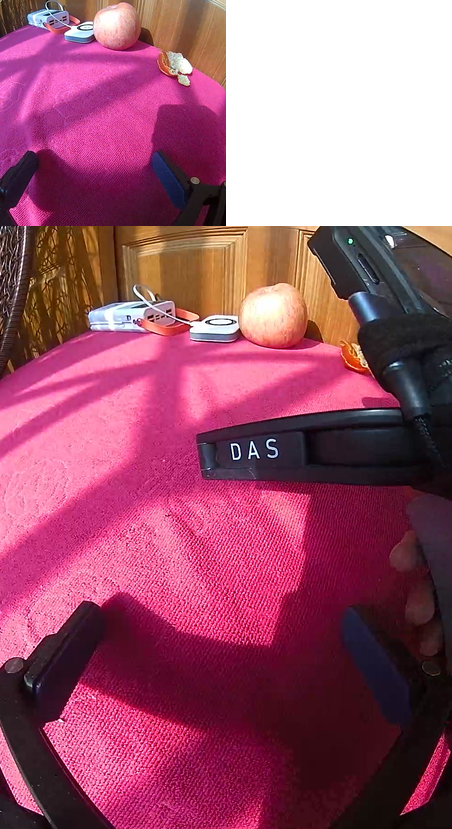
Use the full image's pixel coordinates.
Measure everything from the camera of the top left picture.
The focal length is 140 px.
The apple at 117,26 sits 0.17 m from the camera.
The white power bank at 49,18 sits 0.24 m from the camera.
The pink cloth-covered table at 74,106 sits 0.14 m from the camera.
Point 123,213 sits 0.08 m from the camera.
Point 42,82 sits 0.15 m from the camera.
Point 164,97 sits 0.16 m from the camera.
